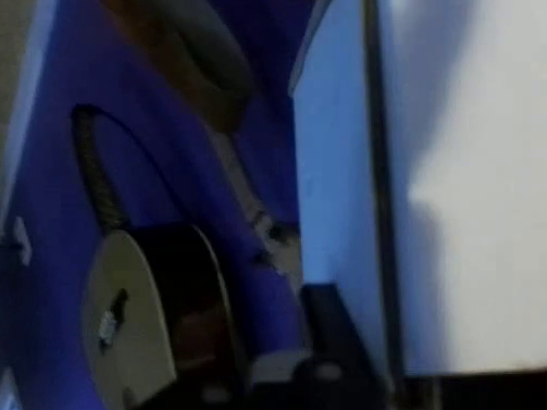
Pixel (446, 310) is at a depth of 11.7 cm.
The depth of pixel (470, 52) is 12.1 cm.
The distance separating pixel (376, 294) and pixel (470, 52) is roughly 3.9 cm.
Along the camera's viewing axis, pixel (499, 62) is 12.2 cm out.
